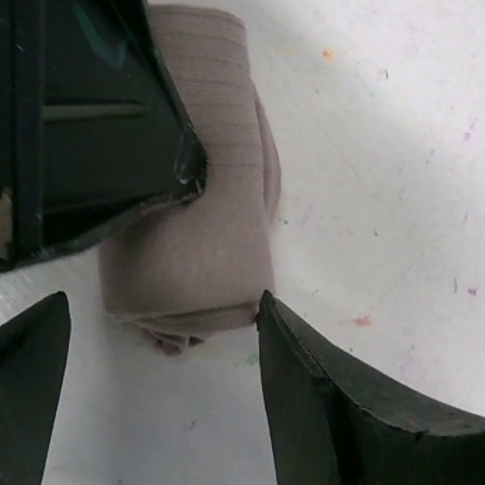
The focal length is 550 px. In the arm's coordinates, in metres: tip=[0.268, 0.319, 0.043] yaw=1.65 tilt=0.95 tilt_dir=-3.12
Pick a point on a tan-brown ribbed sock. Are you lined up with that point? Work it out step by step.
Tan-brown ribbed sock: pixel (187, 274)
Going straight down, the gripper lands at: (161, 310)
Offset right in the picture ≈ 0.007 m
Offset up in the picture ≈ 0.009 m
Picture right, in the arm's axes = (cos(yaw), sin(yaw)) = (cos(1.65), sin(1.65)) = (-0.079, 0.997)
Picture up, in the arm's axes = (-sin(yaw), cos(yaw)) = (-0.997, -0.079)
Move = offset right · picture right + offset up · picture up = 0.007 · (-0.079, 0.997) + 0.009 · (-0.997, -0.079) = (-0.010, 0.006) m
New position = tip + move = (0.268, 0.319) + (-0.010, 0.006) = (0.258, 0.325) m
Length of the move = √((-0.010)² + 0.006²) = 0.012 m
Lined up (within 0.02 m)? 0.012 < 0.02, so yes
